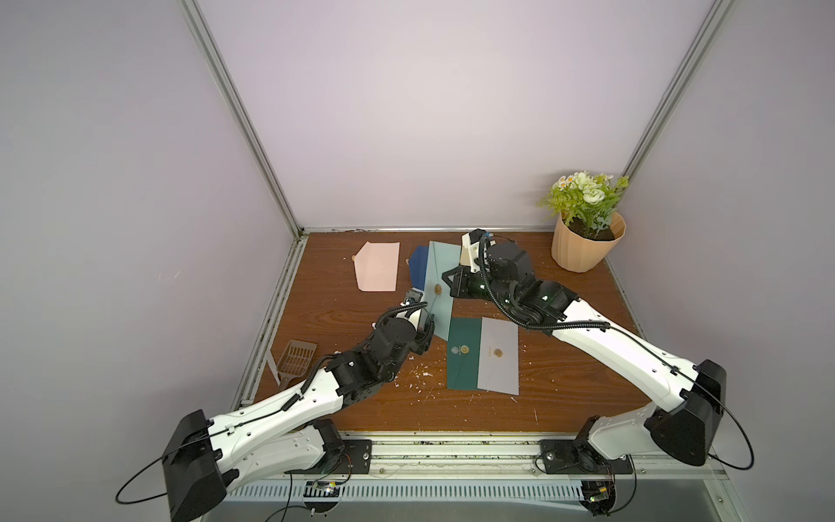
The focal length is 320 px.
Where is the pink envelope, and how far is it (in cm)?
(376, 264), 112.9 cm
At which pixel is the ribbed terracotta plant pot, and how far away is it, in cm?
(574, 252), 100.9 cm
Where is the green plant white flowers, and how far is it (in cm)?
(586, 199), 89.9 cm
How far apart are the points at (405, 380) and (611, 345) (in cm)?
56.4
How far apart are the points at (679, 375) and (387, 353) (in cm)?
42.6
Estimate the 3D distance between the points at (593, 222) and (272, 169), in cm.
107.6
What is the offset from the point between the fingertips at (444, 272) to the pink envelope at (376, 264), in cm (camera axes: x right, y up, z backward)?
-22.3, 1.0, -39.9
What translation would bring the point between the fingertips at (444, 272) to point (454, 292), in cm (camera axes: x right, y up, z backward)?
1.5, -3.8, 9.3
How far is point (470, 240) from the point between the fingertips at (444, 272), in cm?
10.5
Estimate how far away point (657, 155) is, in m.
0.943
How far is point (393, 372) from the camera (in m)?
0.586
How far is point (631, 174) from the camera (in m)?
1.035
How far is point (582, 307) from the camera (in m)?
0.506
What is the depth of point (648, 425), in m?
0.478
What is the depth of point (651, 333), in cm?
101.1
